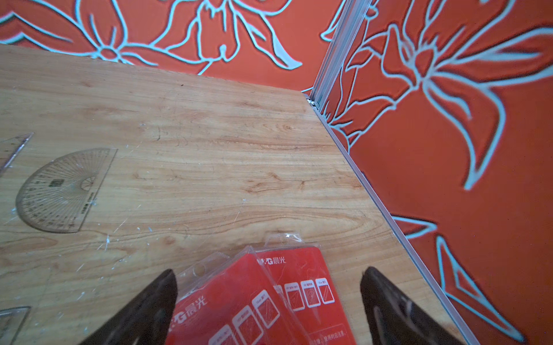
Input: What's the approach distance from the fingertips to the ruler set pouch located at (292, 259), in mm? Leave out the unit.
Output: 65
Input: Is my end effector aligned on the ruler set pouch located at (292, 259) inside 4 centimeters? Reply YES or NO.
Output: NO
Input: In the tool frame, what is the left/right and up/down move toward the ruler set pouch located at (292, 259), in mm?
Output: right by 20 and down by 65
